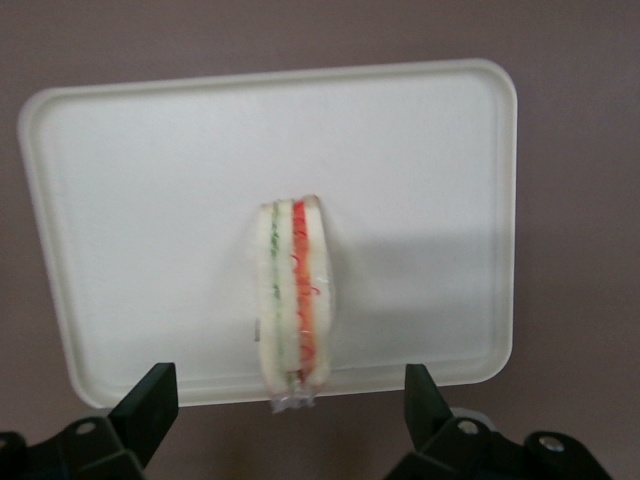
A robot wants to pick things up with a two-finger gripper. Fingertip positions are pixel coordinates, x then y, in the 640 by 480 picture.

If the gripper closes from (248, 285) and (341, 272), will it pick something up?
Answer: Yes

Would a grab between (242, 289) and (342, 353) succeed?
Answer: Yes

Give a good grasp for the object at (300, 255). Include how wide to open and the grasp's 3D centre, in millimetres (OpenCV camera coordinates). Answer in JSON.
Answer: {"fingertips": [[246, 297], [346, 289]], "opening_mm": 72, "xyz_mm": [-19, 35, 281]}

